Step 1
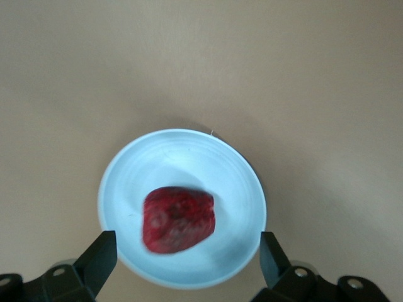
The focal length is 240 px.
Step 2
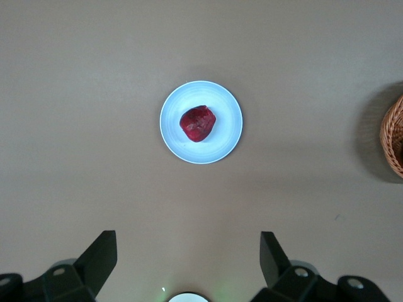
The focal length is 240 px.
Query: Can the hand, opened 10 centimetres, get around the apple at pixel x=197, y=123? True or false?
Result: True
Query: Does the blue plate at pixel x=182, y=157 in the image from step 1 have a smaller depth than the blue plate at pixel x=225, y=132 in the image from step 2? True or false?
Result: True
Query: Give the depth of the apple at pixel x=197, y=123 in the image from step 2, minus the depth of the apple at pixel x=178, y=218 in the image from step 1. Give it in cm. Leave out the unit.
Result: 30.1
